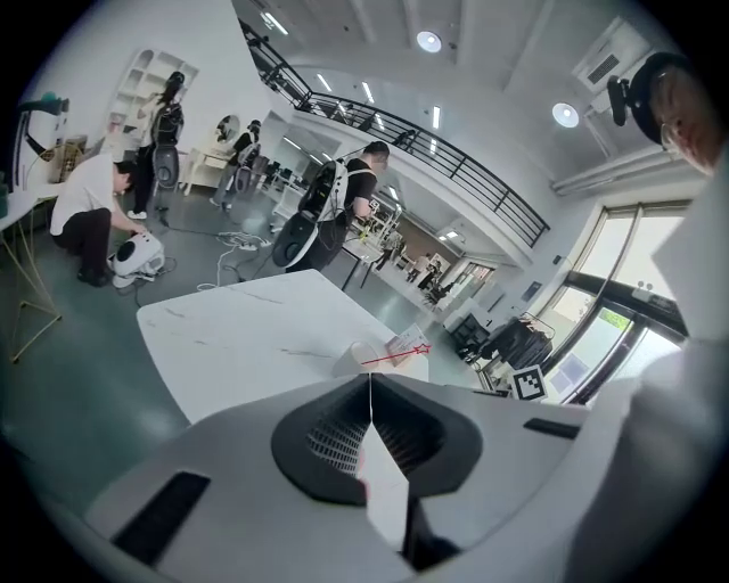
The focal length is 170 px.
> What's the distance from my viewpoint to the cup? Use m.
0.39
